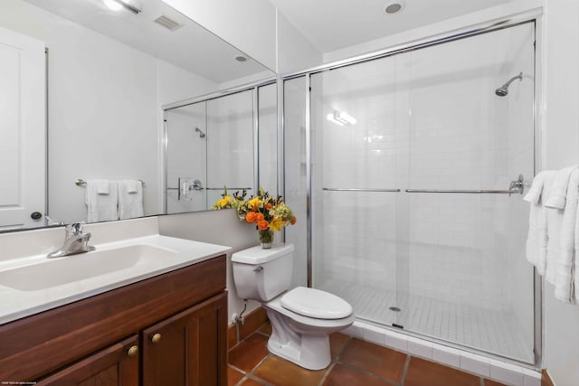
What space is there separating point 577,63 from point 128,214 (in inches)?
78.6

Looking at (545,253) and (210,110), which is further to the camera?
(210,110)

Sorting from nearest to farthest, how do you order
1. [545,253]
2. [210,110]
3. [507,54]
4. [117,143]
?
1. [545,253]
2. [117,143]
3. [210,110]
4. [507,54]

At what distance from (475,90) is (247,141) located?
1912mm

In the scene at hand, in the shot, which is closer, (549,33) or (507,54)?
(549,33)

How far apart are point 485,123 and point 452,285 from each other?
4.54ft

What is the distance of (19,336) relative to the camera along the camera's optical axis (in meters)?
0.58

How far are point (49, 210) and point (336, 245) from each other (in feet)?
7.21

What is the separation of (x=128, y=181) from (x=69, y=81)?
44 cm

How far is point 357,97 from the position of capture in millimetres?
2539

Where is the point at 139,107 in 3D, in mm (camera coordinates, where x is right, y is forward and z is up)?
(-717, 1248, 411)

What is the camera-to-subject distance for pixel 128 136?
1.21 m

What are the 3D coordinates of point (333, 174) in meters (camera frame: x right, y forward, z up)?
(0.44, 2.63, 0.19)

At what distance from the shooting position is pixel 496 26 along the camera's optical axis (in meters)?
1.50

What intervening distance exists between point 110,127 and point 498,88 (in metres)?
2.64

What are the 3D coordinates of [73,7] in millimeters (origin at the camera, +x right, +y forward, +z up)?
(-851, 1028, 732)

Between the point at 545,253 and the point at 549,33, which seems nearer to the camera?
the point at 545,253

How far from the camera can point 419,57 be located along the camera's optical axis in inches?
89.9

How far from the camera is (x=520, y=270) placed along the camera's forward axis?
1771mm

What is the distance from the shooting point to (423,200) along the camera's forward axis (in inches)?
93.5

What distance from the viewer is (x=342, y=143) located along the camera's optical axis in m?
2.62

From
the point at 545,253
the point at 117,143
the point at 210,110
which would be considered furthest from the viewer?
the point at 210,110

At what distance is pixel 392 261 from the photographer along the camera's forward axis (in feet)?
7.88
